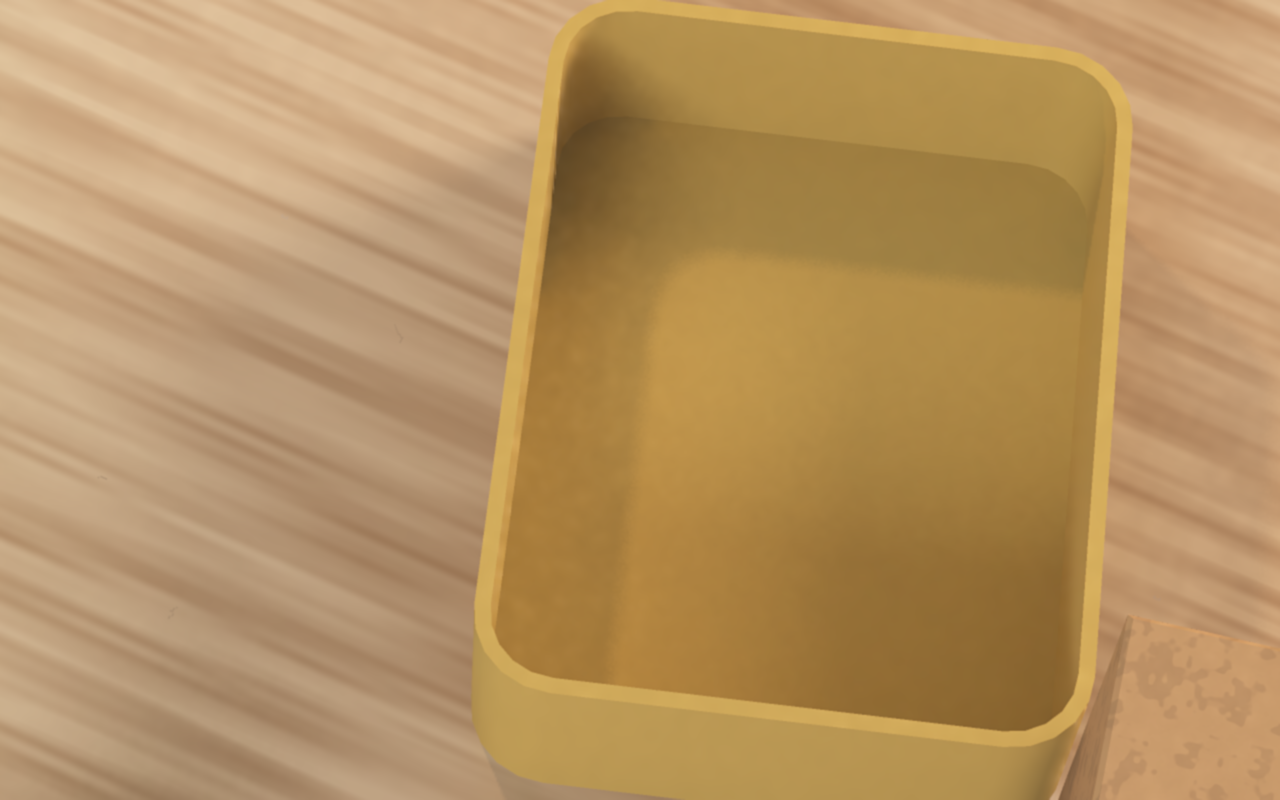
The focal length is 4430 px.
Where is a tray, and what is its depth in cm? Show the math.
Location: (804, 412)
Opposite edges: (505, 380), (1109, 451)
Span in pixels = sqrt((1109 - 505)^2 + (451 - 380)^2) = 608 px
Actual span: about 9.0 cm
Distance = focal length * actual span / span in pixels = 4430 * 9.0 / 608 = 65.6 cm
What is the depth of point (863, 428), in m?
0.690
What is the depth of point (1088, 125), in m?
0.693
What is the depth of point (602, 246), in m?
0.702
